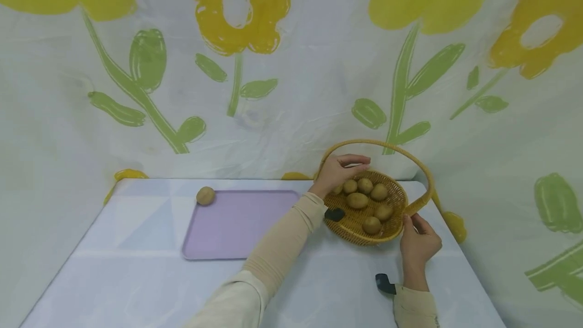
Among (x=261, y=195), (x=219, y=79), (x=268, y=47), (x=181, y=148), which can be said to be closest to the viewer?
(x=268, y=47)

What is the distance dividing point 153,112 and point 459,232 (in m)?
0.885

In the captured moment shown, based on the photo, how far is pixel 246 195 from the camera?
26.59 inches

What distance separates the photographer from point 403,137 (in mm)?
628

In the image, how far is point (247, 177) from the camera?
70.2 cm

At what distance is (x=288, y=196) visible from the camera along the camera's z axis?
70.3cm

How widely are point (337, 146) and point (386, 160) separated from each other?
0.262 m

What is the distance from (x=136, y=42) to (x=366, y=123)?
53.7cm

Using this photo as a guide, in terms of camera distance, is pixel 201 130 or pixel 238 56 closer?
pixel 238 56

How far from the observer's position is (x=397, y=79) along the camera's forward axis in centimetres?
49.1

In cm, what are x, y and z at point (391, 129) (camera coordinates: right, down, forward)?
(27.5, -10.5, 59.1)

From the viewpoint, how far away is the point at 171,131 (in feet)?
1.870

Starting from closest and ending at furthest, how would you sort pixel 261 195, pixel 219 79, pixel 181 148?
pixel 219 79 → pixel 181 148 → pixel 261 195

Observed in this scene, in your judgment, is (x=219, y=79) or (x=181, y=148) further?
(x=181, y=148)

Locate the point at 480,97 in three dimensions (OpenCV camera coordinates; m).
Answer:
(0.480, -0.187, 0.542)

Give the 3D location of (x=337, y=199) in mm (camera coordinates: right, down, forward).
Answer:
(141, 120, 654)

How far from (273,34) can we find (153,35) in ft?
0.740

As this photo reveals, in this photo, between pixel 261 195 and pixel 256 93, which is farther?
pixel 261 195

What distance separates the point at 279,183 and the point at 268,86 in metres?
0.350

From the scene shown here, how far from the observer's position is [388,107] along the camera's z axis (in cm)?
53.6

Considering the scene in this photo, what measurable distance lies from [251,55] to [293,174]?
1.305ft

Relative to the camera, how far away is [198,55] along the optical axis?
444 mm

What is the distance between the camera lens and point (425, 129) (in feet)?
2.016
